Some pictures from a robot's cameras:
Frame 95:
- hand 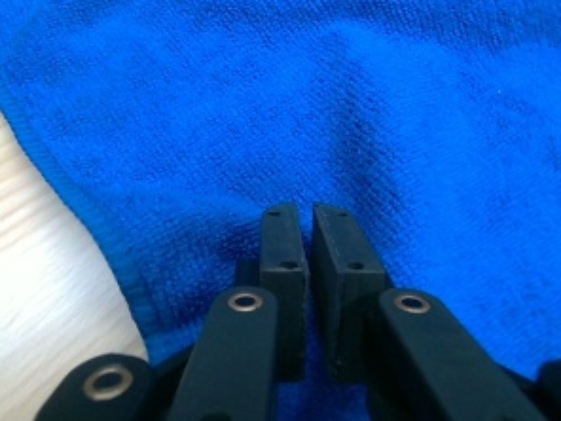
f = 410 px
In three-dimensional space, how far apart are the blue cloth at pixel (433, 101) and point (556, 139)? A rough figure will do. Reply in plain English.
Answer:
They're about 0.05 m apart.
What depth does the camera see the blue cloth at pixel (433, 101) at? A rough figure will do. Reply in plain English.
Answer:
Estimated at 0.16 m.
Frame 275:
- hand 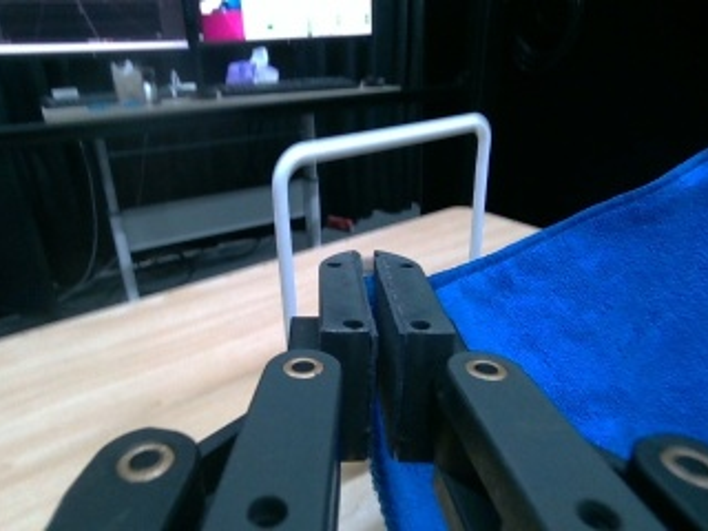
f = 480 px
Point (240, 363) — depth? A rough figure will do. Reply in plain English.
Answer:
Around 0.39 m.
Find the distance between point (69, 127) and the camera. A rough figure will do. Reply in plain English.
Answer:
Estimated at 0.91 m.
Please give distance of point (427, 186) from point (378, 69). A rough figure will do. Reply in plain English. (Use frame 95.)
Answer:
It's about 0.05 m.
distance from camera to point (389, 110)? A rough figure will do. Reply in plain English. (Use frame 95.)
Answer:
Close to 0.15 m.
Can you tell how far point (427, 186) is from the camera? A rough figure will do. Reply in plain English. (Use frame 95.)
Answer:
Maybe 0.13 m.
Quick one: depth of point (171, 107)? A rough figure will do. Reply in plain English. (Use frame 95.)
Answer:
Close to 0.14 m.
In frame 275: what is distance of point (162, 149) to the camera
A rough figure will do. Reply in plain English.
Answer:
Somewhere near 1.91 m.
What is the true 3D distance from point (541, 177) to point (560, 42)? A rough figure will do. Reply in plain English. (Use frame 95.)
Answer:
That's roughly 0.07 m.
